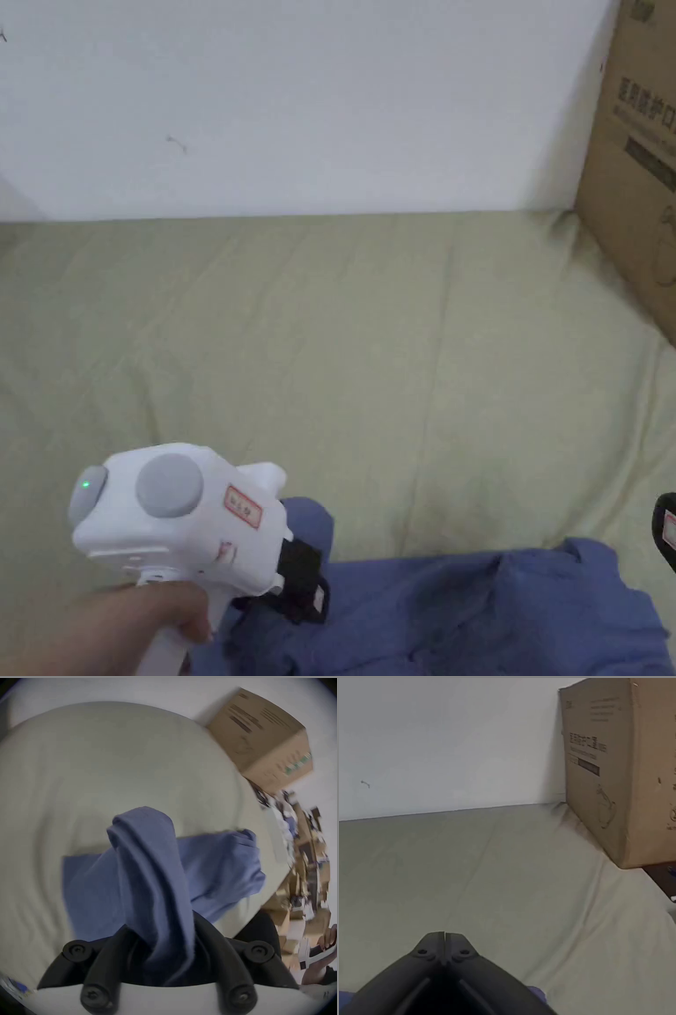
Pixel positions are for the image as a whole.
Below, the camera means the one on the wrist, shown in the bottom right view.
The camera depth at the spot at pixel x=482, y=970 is 8 centimetres.
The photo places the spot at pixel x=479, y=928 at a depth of 50 centimetres.
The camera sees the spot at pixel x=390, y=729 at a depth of 102 centimetres.
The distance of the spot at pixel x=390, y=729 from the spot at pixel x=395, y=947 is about 96 centimetres.
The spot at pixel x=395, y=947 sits 44 centimetres from the camera.
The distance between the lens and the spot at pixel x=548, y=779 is 118 centimetres.
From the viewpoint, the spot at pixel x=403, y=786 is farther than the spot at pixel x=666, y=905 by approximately 61 centimetres.
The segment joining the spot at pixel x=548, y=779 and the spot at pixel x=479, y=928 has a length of 85 centimetres.
